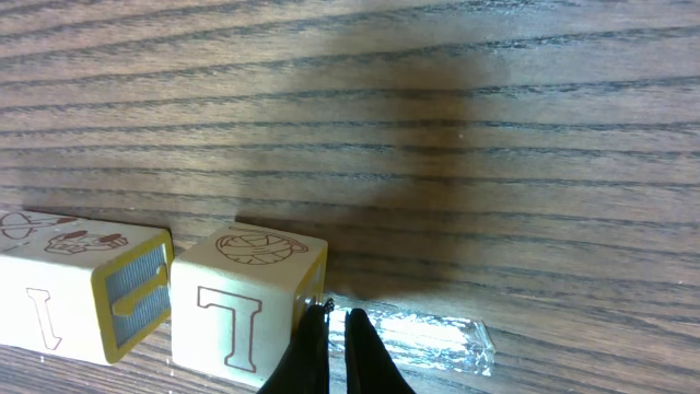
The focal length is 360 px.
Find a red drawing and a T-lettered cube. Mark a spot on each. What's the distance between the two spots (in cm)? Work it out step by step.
Red drawing: pixel (254, 246), depth ≈ 9.4 cm
T-lettered cube: pixel (246, 278), depth ≈ 8.1 cm
Offset across the image ≈ 0.6 cm
Depth offset = 9.4 - 8.1 = 1.3 cm
Straight-line distance = √(offset across the image² + depth offset²) = √(0.6² + 1.3²) = 1.4 cm
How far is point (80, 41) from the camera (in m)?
0.104
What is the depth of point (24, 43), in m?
0.108
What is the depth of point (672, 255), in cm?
8.6
